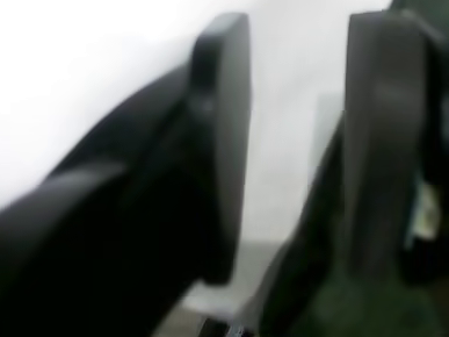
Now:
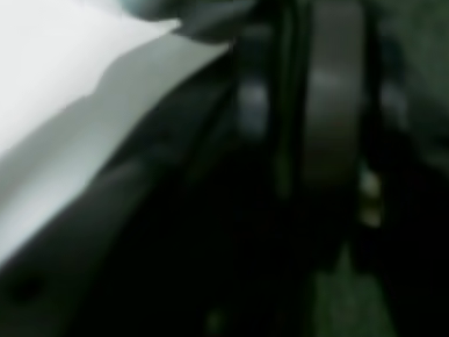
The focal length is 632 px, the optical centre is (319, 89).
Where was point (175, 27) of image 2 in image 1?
out of view
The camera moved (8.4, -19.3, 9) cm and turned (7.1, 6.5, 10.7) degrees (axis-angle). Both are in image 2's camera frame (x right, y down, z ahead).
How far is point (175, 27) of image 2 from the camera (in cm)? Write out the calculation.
Same point in image 1: out of view, so can't triangulate
Estimated depth ≈ 11.5 cm
